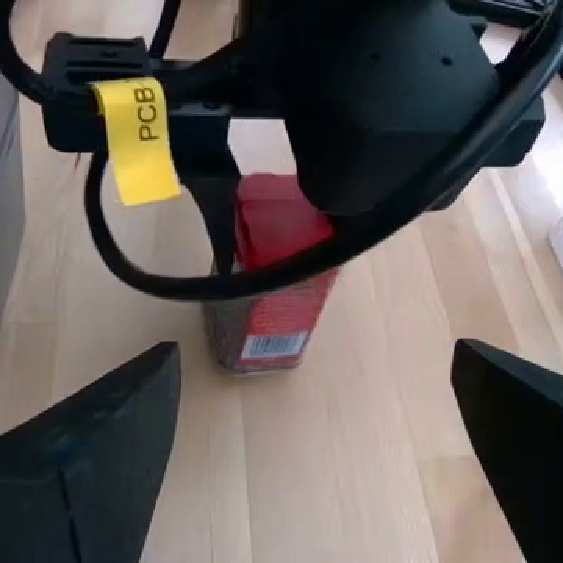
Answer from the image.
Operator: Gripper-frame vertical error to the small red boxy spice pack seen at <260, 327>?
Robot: down 1.9in
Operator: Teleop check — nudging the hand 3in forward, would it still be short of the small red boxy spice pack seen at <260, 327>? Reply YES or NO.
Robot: YES
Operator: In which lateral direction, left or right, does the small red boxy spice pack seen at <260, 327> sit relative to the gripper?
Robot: left
